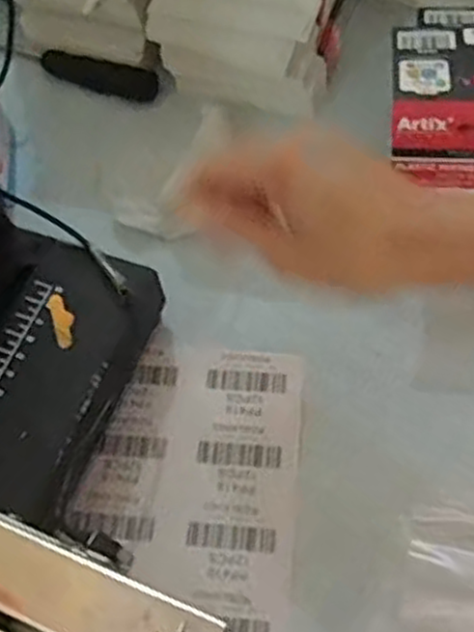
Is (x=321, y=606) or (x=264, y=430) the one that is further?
(x=264, y=430)

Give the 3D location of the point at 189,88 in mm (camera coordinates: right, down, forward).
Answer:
(-33, -157, 502)

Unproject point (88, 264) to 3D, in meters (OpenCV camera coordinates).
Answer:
(-0.079, -0.028, 0.398)

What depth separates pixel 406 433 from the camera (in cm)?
39.2

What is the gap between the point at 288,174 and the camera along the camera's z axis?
0.299m

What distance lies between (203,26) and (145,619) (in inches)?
13.42

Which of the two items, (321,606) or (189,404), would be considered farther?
(189,404)

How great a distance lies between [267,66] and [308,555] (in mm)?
285

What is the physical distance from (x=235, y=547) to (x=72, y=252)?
17.2 cm

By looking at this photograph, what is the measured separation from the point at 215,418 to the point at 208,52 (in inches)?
9.16

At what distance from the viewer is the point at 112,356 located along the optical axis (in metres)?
0.378

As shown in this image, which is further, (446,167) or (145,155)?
(145,155)

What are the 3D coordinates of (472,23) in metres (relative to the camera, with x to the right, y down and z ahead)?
(0.138, -0.171, 0.420)

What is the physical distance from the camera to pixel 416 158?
380 mm

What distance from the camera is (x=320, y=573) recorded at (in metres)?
0.370

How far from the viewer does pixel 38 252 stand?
1.345ft

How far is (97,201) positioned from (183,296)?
3.45 inches

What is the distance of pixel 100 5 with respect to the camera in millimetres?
478

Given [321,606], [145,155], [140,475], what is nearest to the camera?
[321,606]

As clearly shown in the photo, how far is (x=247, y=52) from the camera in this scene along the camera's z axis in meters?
0.459

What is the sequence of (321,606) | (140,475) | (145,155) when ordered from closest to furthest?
(321,606), (140,475), (145,155)

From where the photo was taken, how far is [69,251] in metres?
0.406

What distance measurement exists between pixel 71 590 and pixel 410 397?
8.17 inches
